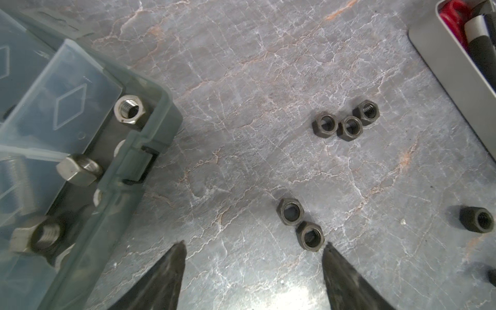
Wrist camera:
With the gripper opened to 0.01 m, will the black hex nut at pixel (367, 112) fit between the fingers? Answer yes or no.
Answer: No.
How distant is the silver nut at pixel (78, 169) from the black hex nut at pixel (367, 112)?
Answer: Around 0.256 m.
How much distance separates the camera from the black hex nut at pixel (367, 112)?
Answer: It's about 0.178 m away.
